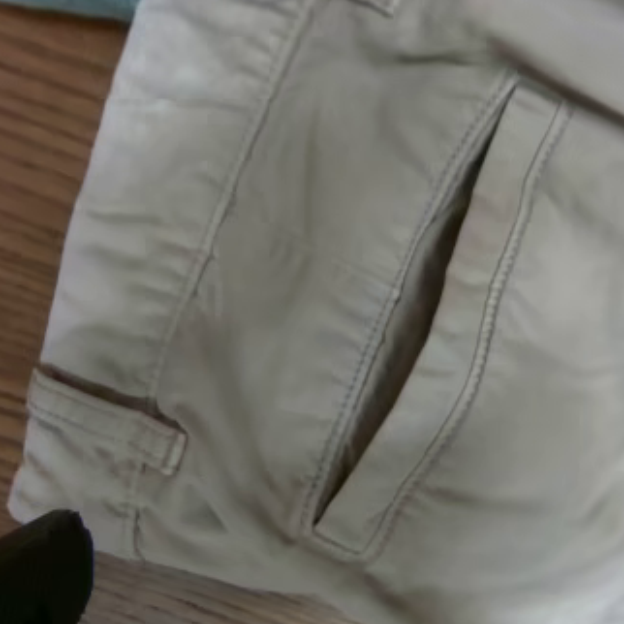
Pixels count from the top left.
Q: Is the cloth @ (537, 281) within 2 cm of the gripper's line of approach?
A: No
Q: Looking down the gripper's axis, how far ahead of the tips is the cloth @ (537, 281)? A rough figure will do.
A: 12 cm
